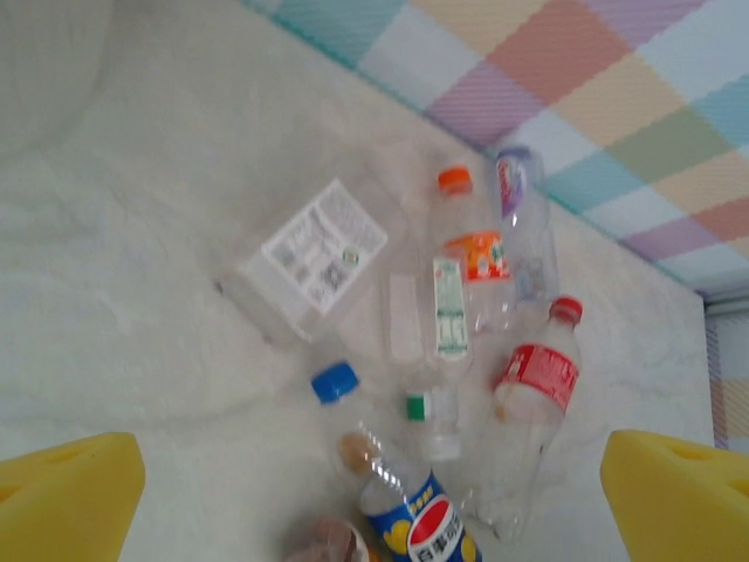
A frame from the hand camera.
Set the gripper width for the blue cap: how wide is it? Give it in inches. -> 1.1
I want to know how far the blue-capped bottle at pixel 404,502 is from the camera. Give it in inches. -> 11.7
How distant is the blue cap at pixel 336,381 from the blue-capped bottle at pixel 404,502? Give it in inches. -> 3.6
